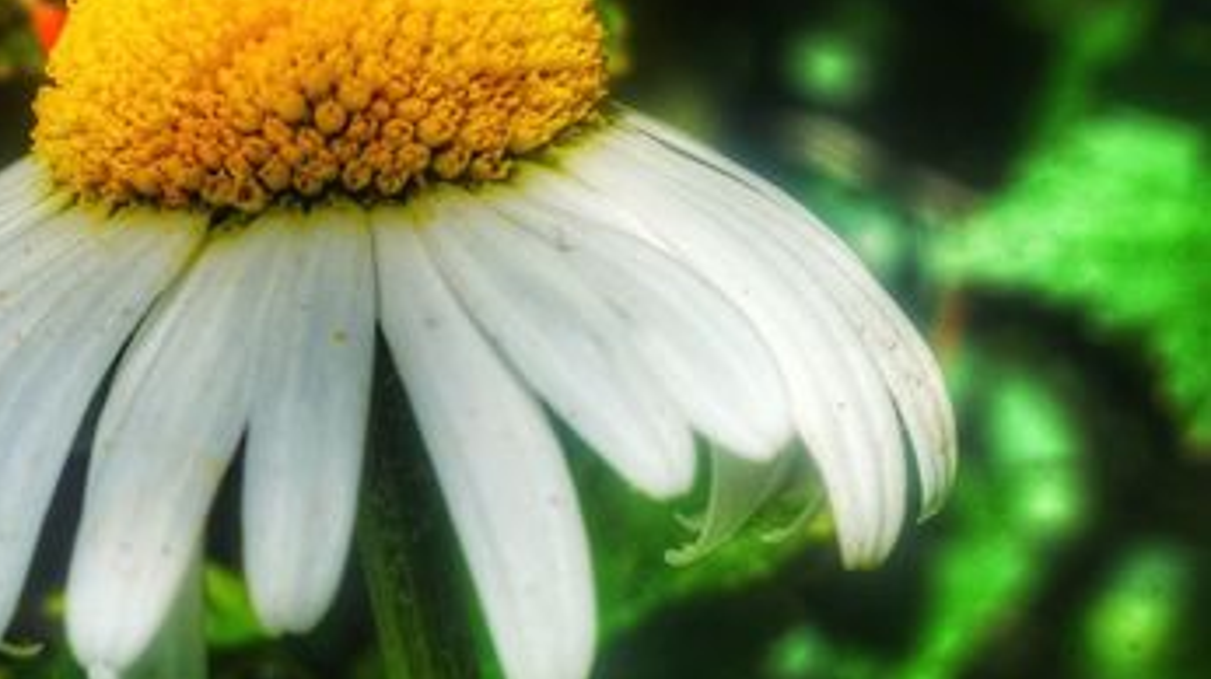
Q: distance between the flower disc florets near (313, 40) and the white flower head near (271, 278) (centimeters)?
0.7 cm
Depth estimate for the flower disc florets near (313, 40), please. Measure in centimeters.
11.9 cm
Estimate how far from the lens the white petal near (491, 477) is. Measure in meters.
0.109 m
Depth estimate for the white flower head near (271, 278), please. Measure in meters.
0.116 m
